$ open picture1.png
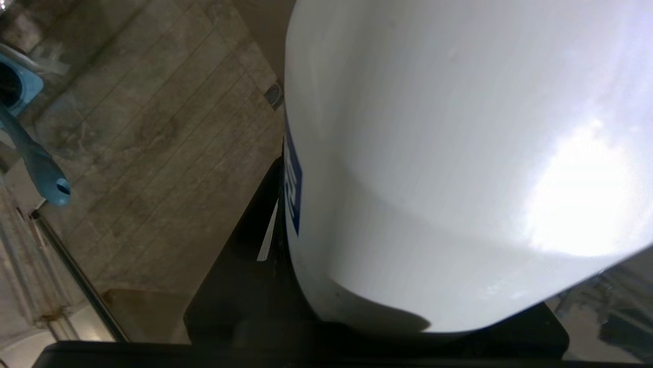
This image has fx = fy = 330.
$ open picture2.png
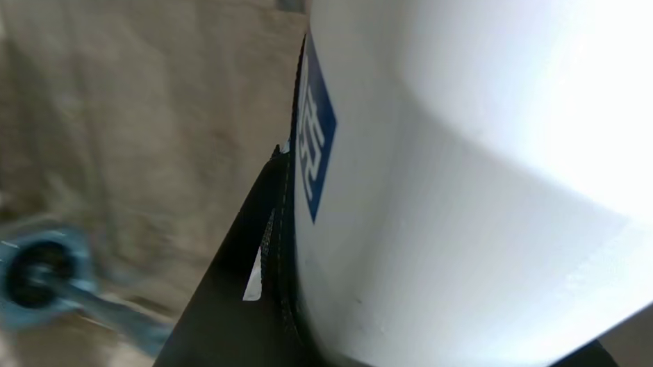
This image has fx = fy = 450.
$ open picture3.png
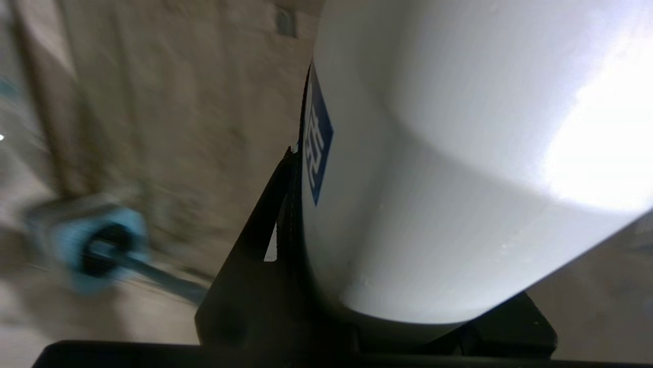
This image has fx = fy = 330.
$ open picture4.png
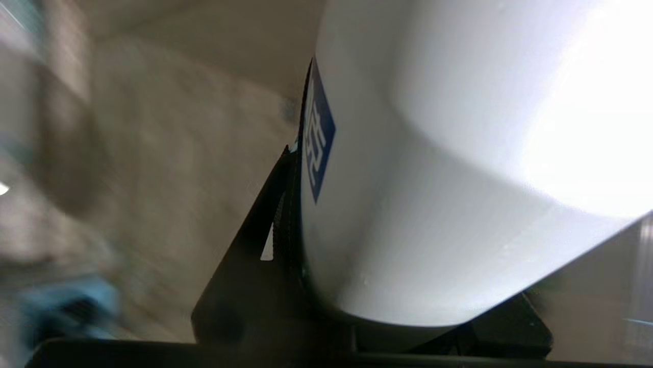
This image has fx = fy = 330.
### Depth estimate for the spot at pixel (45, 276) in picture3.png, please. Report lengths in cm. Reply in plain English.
From the lens, the spot at pixel (45, 276) in picture3.png is about 52.9 centimeters away.

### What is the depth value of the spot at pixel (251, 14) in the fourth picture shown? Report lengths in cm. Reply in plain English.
Looking through the camera, the spot at pixel (251, 14) in the fourth picture shown is about 36.3 centimeters away.

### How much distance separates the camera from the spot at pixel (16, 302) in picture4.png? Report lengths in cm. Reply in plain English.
The spot at pixel (16, 302) in picture4.png sits 45.2 centimeters from the camera.

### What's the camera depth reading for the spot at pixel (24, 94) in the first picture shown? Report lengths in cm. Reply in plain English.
Measured from the camera, the spot at pixel (24, 94) in the first picture shown is 54.6 centimeters away.

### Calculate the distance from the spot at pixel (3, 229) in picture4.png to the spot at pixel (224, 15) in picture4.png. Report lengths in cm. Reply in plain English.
A straight line from the spot at pixel (3, 229) in picture4.png to the spot at pixel (224, 15) in picture4.png would be 44.2 centimeters long.

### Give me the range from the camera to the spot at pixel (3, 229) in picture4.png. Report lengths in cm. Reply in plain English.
The estimated depth of the spot at pixel (3, 229) in picture4.png from the camera is 46.5 centimeters.

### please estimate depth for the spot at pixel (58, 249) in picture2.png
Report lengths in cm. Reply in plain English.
Along the camera's viewing axis, the spot at pixel (58, 249) in picture2.png is 56.2 centimeters out.

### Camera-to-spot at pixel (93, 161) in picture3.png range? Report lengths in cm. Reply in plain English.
The distance between the lens and the spot at pixel (93, 161) in picture3.png is 55.3 centimeters.

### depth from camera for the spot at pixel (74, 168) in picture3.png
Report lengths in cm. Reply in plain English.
The spot at pixel (74, 168) in picture3.png lies at roughly 51.8 centimeters from the camera.

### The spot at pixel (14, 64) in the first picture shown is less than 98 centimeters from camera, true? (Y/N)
Y

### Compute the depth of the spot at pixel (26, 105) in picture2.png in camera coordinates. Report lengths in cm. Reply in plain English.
Measured from the camera, the spot at pixel (26, 105) in picture2.png is 61.7 centimeters away.

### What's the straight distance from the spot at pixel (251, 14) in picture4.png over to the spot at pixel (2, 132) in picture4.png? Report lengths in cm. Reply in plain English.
Taking depth into account, the spot at pixel (251, 14) in picture4.png and the spot at pixel (2, 132) in picture4.png are 40.4 centimeters apart.

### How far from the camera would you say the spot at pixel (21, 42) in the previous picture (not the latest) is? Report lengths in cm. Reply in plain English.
The estimated depth of the spot at pixel (21, 42) in the previous picture (not the latest) from the camera is 46.4 centimeters.

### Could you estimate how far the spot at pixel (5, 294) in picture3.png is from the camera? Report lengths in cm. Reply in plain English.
The distance between the lens and the spot at pixel (5, 294) in picture3.png is 49.2 centimeters.

